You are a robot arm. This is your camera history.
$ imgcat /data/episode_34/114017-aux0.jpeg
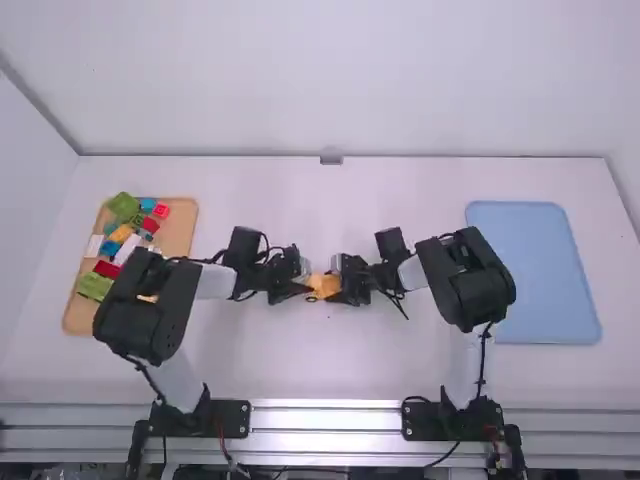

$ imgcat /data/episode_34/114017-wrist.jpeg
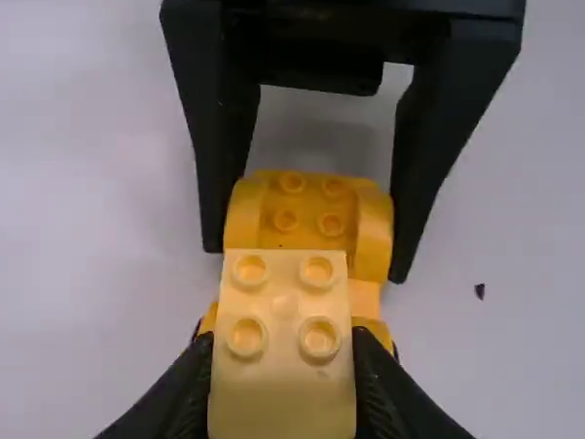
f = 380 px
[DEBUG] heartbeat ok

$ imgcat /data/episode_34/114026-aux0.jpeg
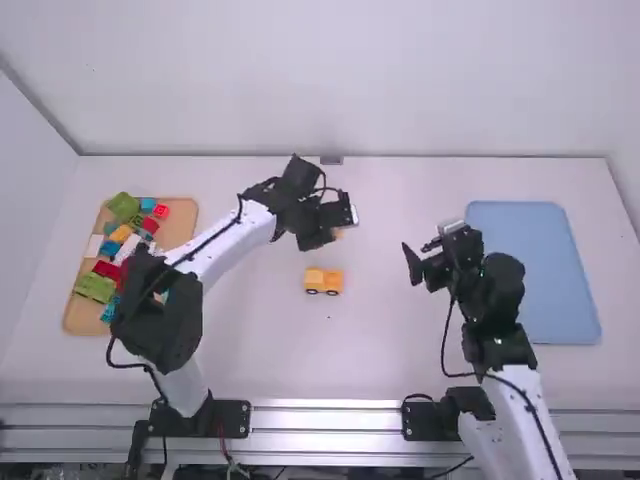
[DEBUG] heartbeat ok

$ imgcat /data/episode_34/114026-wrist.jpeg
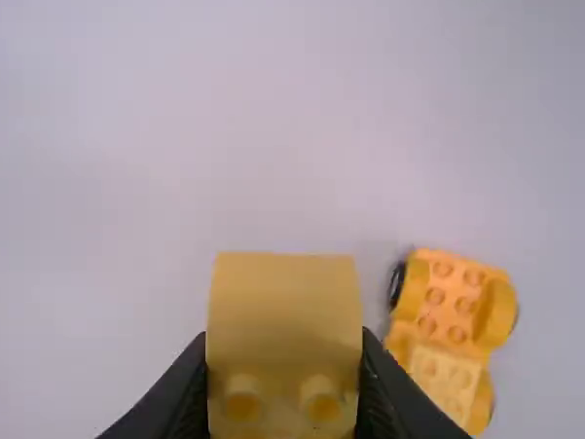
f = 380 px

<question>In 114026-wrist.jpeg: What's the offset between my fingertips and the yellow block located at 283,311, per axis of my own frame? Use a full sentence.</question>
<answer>For the tool tip to get to the yellow block located at 283,311, move it 0.0 centimetres left, 1.9 centimetres up and 0.8 centimetres back.</answer>
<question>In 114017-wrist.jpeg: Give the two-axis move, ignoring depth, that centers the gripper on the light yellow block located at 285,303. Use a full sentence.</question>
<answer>Lining the jaws up with the light yellow block located at 285,303 requires a translation of 0.0 centimetres right and 1.2 centimetres up.</answer>
